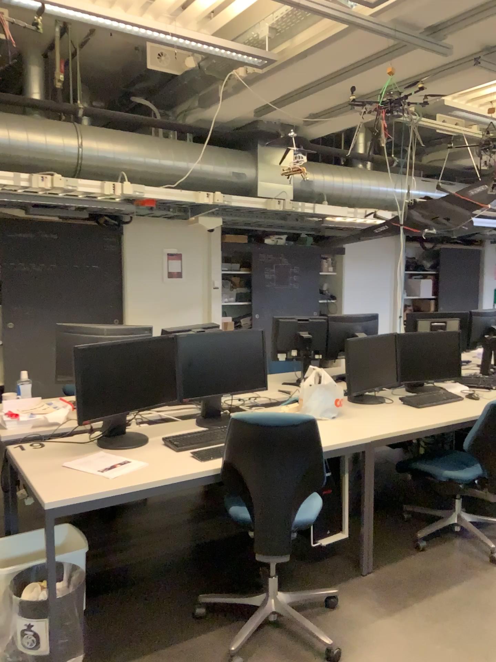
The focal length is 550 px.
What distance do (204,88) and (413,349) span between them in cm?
244

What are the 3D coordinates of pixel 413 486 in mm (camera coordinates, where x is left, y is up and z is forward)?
(-1092, -1044, 3666)

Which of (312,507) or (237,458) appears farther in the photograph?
(312,507)

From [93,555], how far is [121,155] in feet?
9.07

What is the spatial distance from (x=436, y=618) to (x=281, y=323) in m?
2.33

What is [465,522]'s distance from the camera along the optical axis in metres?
3.26

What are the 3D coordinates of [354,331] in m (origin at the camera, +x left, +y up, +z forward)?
(-0.83, -0.02, 4.36)

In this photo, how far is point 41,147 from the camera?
3.87m

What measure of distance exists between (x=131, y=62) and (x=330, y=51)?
1.70 metres

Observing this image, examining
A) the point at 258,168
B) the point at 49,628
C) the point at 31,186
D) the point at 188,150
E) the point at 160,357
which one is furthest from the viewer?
the point at 258,168

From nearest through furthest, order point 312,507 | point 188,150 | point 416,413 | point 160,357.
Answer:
point 312,507 → point 160,357 → point 416,413 → point 188,150

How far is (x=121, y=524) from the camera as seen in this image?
11.2 feet

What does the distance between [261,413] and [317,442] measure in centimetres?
26

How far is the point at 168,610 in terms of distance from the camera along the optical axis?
253 centimetres

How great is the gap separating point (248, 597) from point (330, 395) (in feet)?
4.04

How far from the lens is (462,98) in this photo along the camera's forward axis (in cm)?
381

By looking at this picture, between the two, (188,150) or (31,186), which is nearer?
(31,186)

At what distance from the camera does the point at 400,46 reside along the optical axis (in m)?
3.06

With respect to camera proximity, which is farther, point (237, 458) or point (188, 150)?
point (188, 150)

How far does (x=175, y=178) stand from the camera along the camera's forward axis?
440 centimetres

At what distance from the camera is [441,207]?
14.6ft

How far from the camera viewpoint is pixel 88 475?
7.28ft

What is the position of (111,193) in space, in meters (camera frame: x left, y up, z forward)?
(1.08, 1.05, 4.30)
